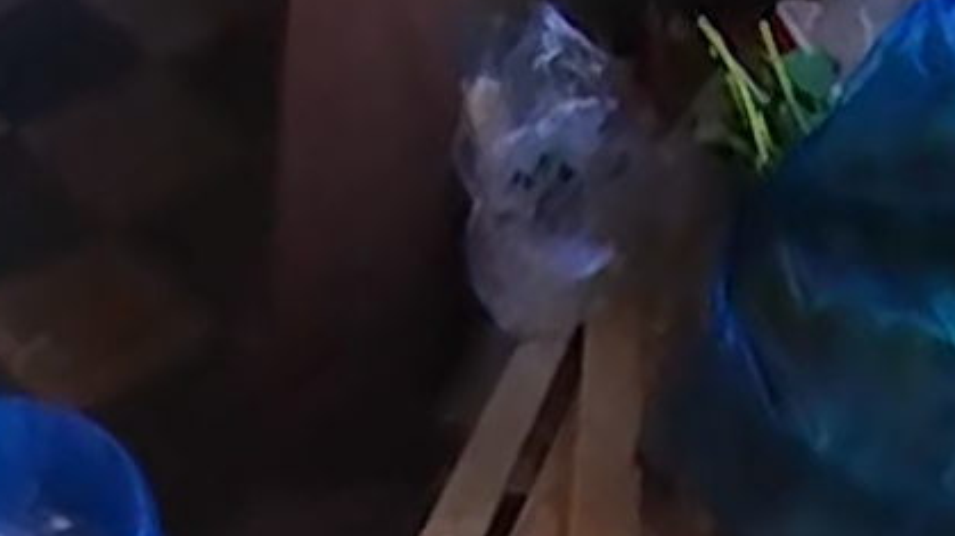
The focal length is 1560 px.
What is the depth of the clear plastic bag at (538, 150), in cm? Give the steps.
Edges: (545, 3), (545, 339)
True span ≈ 29.6 cm
Span in pixels = 339 − 3 = 336 px
Depth = focal length × true span / span in pixels = 1560 × 29.6 / 336 = 137.4 cm
